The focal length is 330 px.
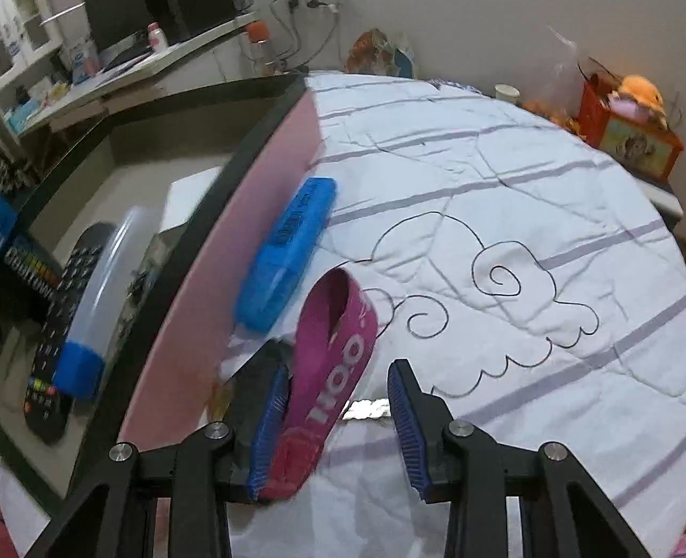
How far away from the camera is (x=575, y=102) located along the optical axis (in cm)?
73.6

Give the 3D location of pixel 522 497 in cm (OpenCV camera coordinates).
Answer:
(4.6, 5.5, 6.1)

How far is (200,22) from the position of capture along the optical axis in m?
0.716

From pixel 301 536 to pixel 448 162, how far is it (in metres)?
0.226

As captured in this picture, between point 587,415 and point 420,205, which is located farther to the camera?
point 420,205

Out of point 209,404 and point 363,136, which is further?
point 363,136

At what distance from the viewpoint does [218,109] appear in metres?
0.227

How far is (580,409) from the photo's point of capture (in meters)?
0.105

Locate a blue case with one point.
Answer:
(288, 252)

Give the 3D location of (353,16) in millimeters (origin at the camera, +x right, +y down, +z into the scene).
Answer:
(41, -848, 815)

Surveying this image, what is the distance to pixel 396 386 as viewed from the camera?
10.5 cm

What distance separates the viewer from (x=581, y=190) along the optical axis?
177mm

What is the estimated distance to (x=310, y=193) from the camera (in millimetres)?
189

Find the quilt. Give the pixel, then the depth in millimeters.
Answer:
(528, 219), 170 millimeters

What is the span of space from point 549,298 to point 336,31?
1.125m

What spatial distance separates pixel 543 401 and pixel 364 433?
0.250 ft

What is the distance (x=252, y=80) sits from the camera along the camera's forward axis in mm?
205

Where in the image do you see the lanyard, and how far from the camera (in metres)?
[329, 363], 0.113 metres

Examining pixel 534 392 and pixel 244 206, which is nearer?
pixel 534 392

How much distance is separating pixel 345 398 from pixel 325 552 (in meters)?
0.064
